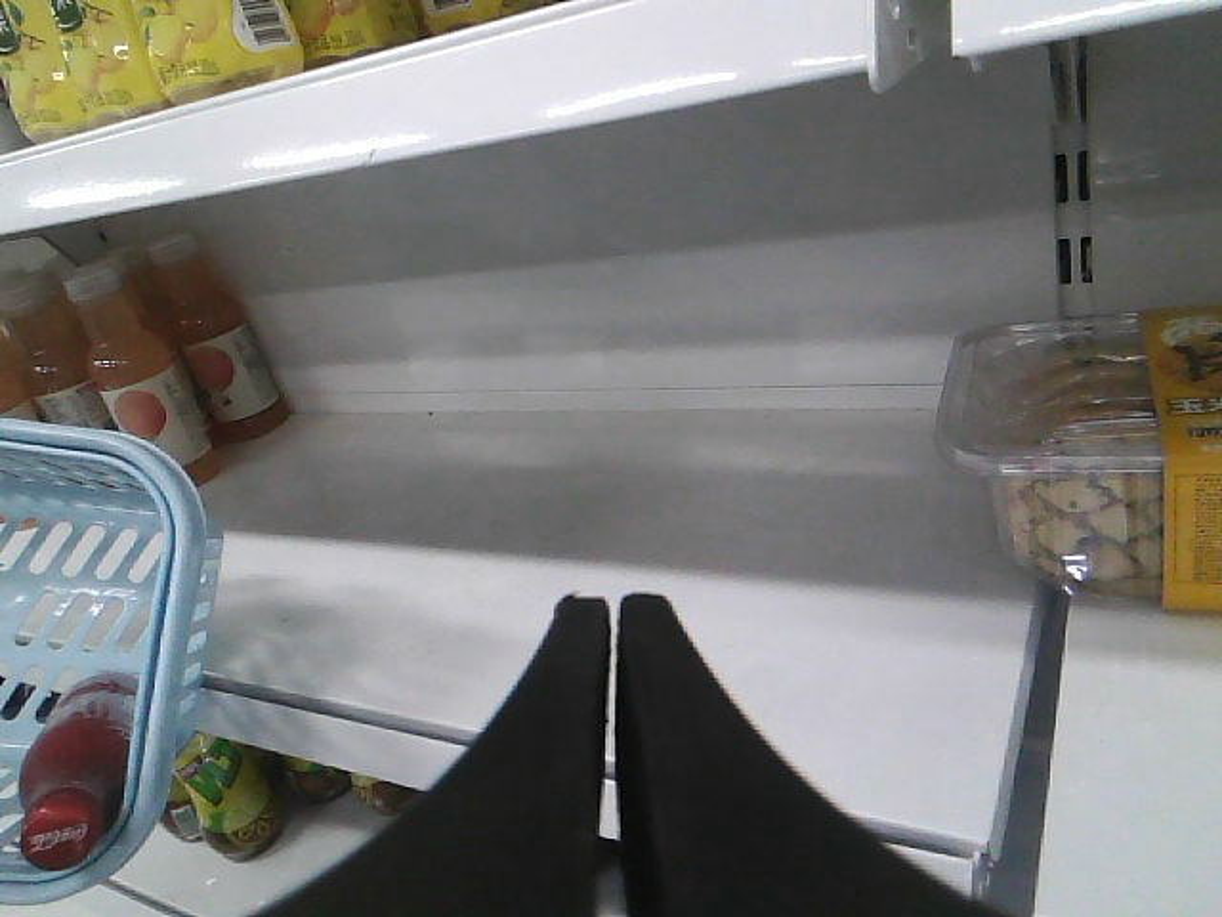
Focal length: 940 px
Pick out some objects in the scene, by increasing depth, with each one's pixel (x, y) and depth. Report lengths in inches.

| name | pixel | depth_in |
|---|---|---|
| red bottle | [73, 776] | 15.9 |
| clear plastic food container | [1058, 419] | 16.6 |
| yellow drink pack | [195, 48] | 17.4 |
| yellow drink pack | [105, 62] | 18.6 |
| yellow drink pack | [44, 104] | 20.2 |
| light blue plastic basket | [109, 554] | 21.7 |
| green yellow bottle | [308, 780] | 28.7 |
| green yellow bottle | [239, 812] | 29.4 |
| orange juice bottle | [144, 384] | 32.0 |
| orange juice bottle | [41, 319] | 32.2 |
| orange juice bottle | [224, 356] | 35.1 |

